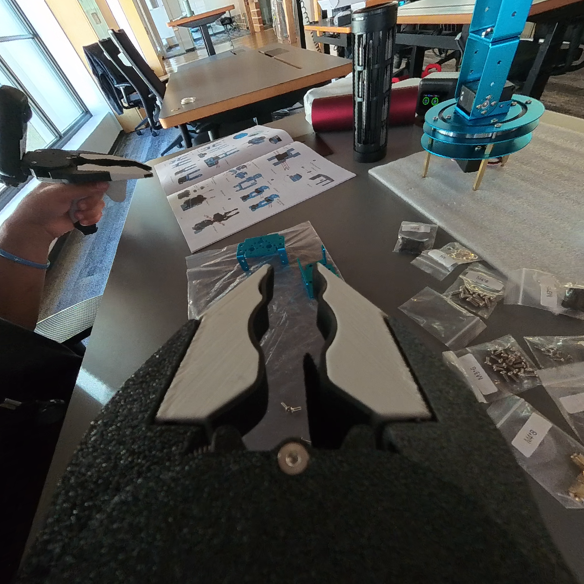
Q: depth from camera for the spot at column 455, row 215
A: 307 mm
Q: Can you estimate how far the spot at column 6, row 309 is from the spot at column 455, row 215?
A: 672 mm
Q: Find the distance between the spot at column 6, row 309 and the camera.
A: 423 mm
